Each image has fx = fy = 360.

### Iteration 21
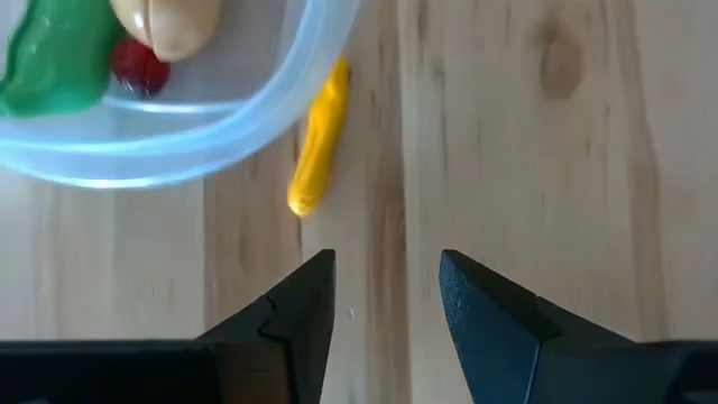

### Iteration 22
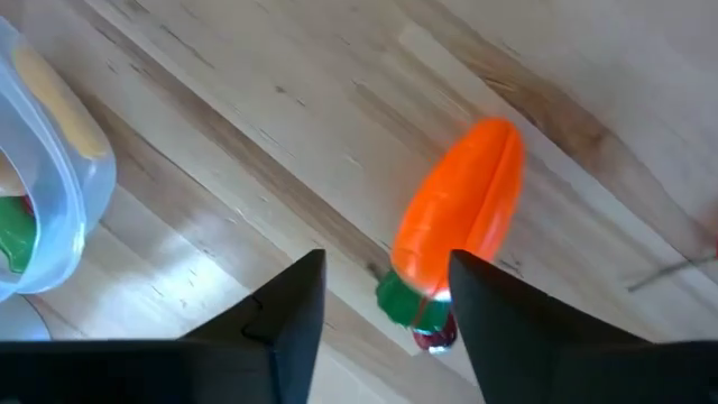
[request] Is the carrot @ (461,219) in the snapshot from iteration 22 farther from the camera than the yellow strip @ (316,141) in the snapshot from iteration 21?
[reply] No.
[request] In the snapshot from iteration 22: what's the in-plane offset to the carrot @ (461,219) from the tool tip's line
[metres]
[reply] 0.024 m to the right; 0.008 m up.
